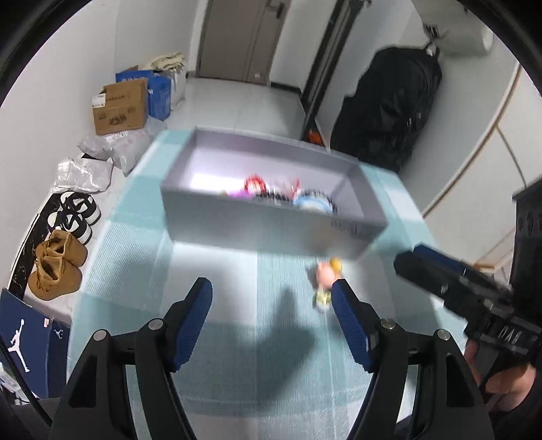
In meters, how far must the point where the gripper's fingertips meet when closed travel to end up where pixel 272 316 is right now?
0.037

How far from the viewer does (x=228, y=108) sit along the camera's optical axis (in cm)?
133.5

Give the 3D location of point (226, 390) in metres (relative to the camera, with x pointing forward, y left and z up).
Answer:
(0.108, 0.030, -0.107)

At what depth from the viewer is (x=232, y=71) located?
1.792 m

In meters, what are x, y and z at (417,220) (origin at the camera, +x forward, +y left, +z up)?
(0.283, -0.243, 0.018)

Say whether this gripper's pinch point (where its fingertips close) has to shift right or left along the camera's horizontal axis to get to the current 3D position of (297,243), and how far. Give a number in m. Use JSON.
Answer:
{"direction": "right", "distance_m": 0.022}

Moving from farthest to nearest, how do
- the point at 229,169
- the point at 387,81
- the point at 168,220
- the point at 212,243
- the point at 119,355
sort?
the point at 387,81 → the point at 229,169 → the point at 212,243 → the point at 168,220 → the point at 119,355

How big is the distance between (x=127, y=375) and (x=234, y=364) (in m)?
0.081

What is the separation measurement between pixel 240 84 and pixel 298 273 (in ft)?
7.557

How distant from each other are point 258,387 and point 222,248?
11.6cm

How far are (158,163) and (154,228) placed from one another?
100 mm

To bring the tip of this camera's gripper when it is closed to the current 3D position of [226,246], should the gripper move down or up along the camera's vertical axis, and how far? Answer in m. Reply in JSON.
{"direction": "up", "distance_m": 0.022}

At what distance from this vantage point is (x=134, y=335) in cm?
6.6

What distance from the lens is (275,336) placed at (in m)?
0.141

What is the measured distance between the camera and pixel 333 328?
153 mm

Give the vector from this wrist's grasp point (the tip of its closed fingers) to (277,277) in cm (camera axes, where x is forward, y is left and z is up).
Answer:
(4.2, -0.6, -0.5)

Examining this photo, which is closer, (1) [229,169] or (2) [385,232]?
(1) [229,169]

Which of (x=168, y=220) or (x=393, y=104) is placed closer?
(x=168, y=220)

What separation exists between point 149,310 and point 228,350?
6.5cm

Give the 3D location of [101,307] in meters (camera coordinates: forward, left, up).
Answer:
(0.114, 0.130, -0.059)

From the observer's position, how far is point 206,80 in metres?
1.769

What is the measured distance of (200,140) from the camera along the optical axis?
189 millimetres

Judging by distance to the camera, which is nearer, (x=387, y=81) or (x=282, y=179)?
(x=282, y=179)

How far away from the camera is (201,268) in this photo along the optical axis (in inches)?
6.32

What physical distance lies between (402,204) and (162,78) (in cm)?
132.7

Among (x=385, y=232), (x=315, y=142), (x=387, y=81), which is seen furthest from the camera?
(x=315, y=142)

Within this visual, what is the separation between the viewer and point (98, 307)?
113 millimetres
